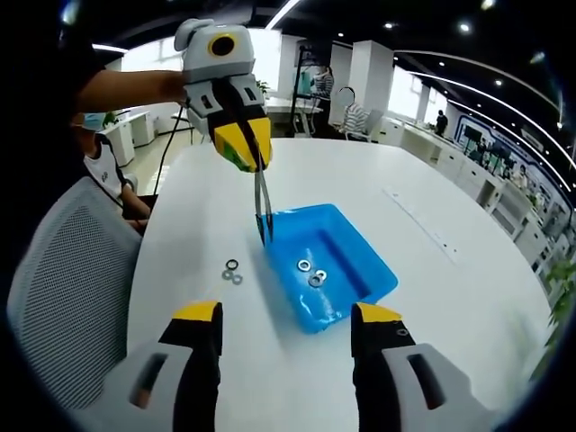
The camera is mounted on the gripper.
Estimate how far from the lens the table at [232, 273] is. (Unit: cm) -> Maybe 24.6 cm.
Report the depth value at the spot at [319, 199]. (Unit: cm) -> It's 40.9 cm away.
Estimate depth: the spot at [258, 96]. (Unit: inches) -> Approximately 6.4 in.
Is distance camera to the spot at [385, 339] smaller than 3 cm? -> no
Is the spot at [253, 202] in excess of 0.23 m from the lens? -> yes
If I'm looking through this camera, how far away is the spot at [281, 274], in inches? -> 9.4 in.
